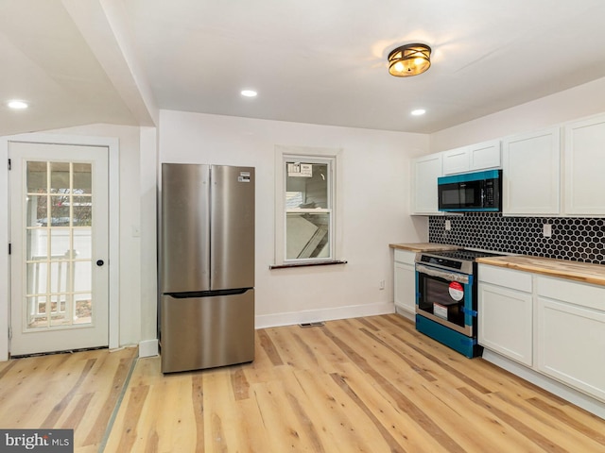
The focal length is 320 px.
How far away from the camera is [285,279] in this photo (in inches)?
152

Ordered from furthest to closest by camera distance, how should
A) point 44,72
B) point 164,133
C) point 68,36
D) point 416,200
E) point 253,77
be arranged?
point 416,200
point 164,133
point 253,77
point 44,72
point 68,36

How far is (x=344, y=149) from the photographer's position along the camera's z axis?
4086 millimetres

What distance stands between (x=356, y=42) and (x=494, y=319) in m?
2.51

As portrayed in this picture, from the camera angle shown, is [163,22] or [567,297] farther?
[567,297]

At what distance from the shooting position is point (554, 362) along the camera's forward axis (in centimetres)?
237

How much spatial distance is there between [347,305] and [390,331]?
26.4 inches

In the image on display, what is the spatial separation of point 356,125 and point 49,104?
3.07 metres

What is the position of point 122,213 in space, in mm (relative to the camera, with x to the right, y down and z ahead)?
(-1789, -127, 3217)

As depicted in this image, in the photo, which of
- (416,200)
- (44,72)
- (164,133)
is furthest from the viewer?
(416,200)

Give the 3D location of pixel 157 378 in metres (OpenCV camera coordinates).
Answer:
(-1.19, 1.25, 2.65)

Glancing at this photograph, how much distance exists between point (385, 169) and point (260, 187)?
5.61ft

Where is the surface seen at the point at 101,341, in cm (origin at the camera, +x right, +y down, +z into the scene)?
(-200, 114, 322)

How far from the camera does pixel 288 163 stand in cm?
393

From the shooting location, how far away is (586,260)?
2746 mm

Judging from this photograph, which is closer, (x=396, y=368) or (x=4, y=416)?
(x=4, y=416)

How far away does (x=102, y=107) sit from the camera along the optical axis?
106 inches

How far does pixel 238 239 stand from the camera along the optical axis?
111 inches

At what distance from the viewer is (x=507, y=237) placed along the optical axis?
11.2 ft

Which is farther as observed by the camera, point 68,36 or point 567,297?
point 567,297

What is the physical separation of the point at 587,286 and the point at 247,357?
8.55ft

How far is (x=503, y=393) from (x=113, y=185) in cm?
383

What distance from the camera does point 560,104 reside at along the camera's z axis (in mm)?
2889
